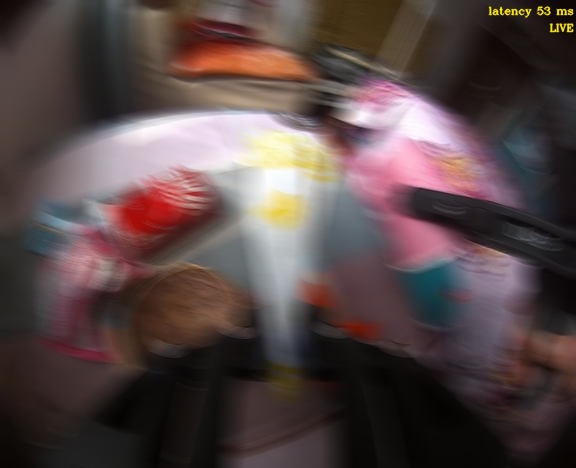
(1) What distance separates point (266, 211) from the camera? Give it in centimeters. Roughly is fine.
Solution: Close to 9 centimeters.
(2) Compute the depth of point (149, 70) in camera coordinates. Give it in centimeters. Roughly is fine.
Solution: 53 centimeters.
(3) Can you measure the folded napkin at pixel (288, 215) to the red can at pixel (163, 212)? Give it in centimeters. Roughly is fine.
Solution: Roughly 12 centimeters in a straight line.
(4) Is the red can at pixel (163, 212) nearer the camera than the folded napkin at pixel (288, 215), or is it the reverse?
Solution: The folded napkin is closer to the camera.
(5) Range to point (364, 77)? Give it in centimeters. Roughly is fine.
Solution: I'd say 129 centimeters.
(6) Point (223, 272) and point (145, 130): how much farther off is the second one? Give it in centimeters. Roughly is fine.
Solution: Around 6 centimeters deeper.
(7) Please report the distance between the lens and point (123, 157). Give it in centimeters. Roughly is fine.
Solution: Around 23 centimeters.
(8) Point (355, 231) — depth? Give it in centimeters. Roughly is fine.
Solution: 28 centimeters from the camera.
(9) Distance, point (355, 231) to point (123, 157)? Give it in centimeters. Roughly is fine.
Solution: Roughly 33 centimeters in a straight line.
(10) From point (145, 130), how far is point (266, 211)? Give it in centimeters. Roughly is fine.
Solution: Estimated: 30 centimeters.
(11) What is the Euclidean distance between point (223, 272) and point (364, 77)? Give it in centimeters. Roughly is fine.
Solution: Somewhere around 178 centimeters.
